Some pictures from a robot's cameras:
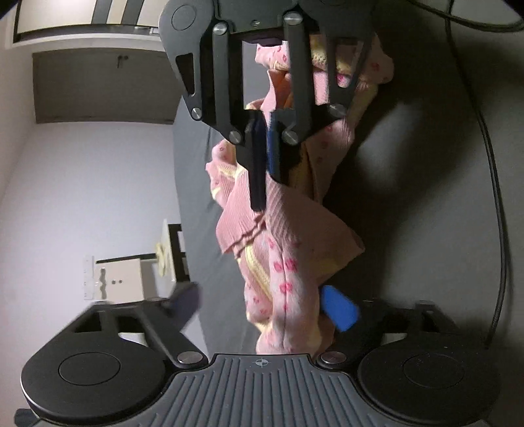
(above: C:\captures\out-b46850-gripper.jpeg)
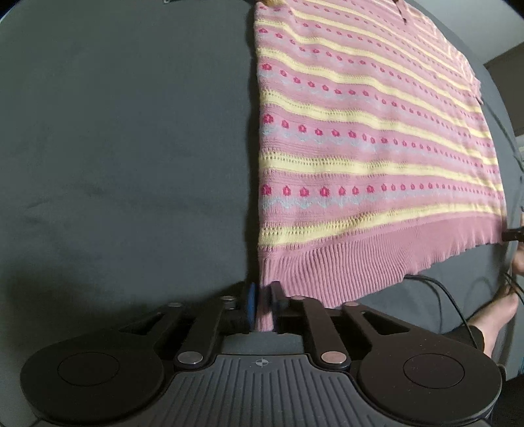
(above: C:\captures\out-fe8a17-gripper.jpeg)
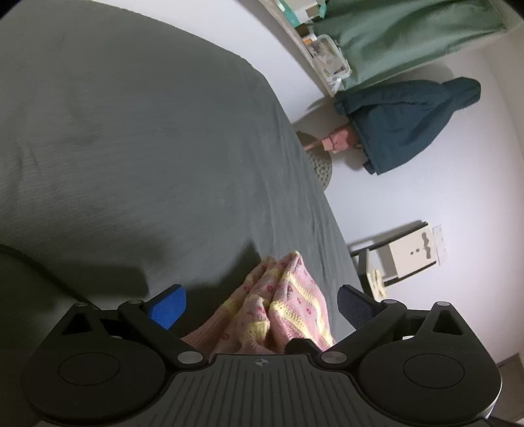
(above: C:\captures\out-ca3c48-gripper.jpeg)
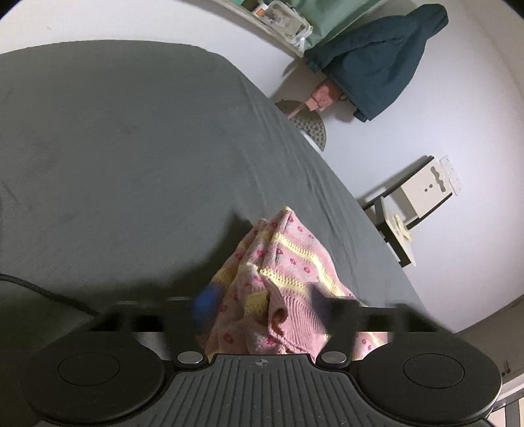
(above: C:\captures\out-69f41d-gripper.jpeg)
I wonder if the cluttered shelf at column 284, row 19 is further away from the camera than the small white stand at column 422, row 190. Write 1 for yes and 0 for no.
0
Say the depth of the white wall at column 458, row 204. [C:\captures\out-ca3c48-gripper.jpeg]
55.1 inches.
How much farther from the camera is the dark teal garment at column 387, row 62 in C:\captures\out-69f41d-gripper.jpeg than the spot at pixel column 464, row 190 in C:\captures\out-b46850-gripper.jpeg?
33.4 inches.
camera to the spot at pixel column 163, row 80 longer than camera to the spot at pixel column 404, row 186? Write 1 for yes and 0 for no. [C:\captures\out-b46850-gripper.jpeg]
1
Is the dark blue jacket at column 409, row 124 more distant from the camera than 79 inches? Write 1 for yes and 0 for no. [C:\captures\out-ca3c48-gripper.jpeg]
0
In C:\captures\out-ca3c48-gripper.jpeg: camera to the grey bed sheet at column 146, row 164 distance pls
6.0 inches.
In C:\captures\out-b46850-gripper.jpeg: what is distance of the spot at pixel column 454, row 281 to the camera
5.3 inches.
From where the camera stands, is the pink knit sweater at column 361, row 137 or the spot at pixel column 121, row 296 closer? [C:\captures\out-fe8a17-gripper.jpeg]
The spot at pixel column 121, row 296.
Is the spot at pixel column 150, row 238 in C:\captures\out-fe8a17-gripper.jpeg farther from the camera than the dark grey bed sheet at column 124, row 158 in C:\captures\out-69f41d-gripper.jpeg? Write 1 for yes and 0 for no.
0
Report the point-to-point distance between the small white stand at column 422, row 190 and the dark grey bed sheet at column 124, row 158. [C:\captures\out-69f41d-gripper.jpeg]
74.1 inches.
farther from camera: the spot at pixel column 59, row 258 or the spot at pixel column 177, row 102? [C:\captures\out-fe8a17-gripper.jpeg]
The spot at pixel column 177, row 102.
